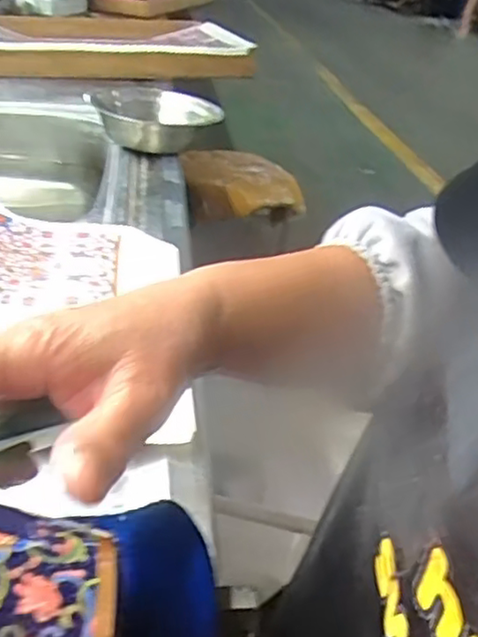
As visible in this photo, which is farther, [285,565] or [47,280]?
[285,565]

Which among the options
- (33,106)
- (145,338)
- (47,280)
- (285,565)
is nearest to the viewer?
(145,338)

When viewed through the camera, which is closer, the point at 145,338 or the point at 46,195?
the point at 145,338

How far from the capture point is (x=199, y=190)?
4.799 feet

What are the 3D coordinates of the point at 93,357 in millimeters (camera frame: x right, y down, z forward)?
(-51, 14, 229)

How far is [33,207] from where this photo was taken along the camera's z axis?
0.92 meters

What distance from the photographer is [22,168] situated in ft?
3.28

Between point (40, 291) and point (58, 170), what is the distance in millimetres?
563

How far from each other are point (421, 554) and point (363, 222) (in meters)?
0.21

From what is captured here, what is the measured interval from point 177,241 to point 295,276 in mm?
303

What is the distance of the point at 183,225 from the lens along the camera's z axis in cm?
62.7

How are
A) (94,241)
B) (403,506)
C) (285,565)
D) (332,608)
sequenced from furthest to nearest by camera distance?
(285,565) > (94,241) > (332,608) > (403,506)

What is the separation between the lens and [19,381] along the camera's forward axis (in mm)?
219

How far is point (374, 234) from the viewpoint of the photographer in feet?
1.13

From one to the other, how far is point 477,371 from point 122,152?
0.67 metres

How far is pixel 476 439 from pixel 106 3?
209.7 cm

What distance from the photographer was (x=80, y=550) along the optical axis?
179 millimetres

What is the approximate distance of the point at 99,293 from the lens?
1.638 feet

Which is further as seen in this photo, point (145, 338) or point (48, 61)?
point (48, 61)

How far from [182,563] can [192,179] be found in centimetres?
131.9

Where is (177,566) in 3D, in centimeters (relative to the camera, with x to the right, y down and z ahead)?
(-2.2, 8.9, 23.7)

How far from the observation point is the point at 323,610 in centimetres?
27.1

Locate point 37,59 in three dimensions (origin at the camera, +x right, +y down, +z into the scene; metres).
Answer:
(-0.345, -0.443, 1.114)
